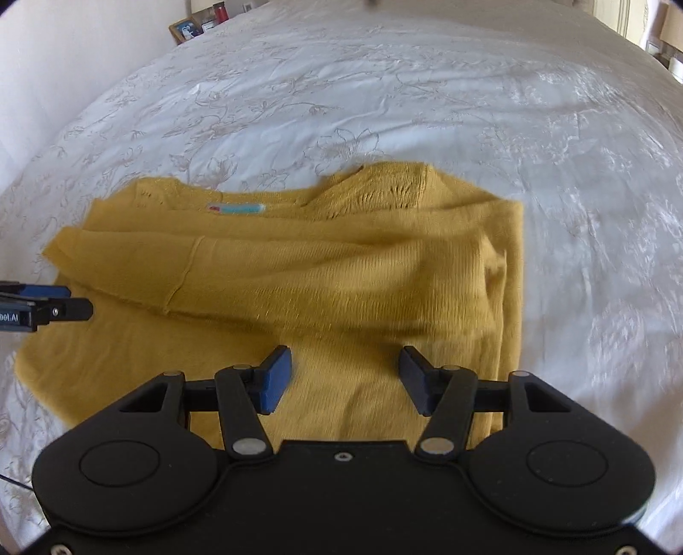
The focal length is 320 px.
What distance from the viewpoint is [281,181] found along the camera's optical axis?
246 millimetres

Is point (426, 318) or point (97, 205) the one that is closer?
point (426, 318)

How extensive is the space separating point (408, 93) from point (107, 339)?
0.37 m

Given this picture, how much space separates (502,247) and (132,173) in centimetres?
38.8

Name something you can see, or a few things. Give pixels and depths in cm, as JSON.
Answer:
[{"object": "label", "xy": [236, 208], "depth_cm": 23.6}]

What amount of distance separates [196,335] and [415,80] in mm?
366

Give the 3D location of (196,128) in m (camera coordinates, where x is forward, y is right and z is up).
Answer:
(0.334, -0.187, 0.191)

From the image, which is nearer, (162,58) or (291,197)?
(291,197)

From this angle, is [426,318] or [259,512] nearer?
[259,512]

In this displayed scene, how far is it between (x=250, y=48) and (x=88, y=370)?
28.37 inches

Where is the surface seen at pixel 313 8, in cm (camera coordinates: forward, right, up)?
(77.9, -11.1, 92.7)

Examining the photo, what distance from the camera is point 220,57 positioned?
56.0 cm

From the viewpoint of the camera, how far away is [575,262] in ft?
0.56

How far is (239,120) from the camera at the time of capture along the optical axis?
32.3 cm

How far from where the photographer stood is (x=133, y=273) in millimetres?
203

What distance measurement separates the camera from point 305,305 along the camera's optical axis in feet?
0.55

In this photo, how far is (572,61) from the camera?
1.278 feet

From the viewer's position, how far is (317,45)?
1.623 feet
